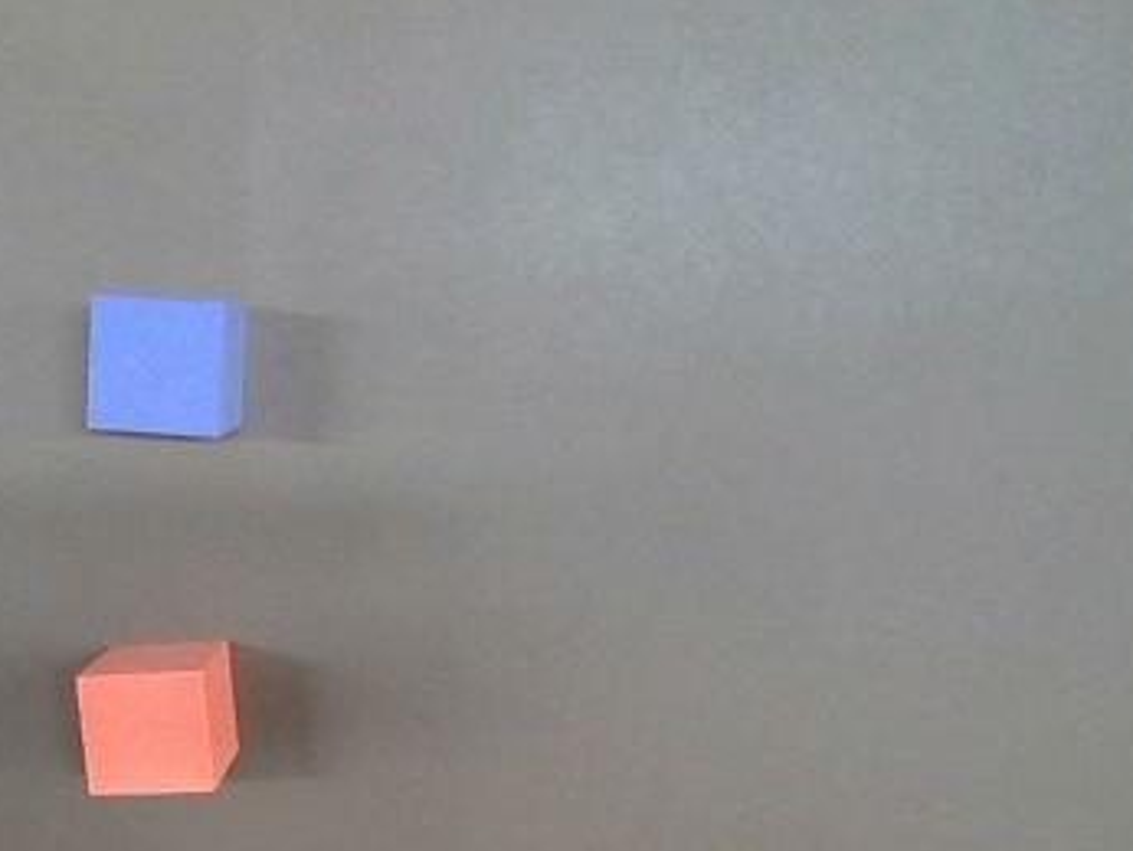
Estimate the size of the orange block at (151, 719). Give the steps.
Real size ≈ 7.4 cm
Edge pixels: (79, 726), (233, 713)
Apparent size = √((233 − 79)² + (726 − 713)²) = 155 px
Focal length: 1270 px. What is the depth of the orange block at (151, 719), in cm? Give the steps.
Distance = focal length × real size / apparent size = 1270 × 7.4 / 155 = 60.6 cm
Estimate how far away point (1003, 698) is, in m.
0.634
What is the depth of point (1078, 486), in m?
0.611
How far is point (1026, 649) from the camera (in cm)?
62.9
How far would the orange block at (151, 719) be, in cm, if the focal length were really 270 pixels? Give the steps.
Distance = focal length × real size / apparent size = 270 × 7.4 / 155 = 12.9 cm
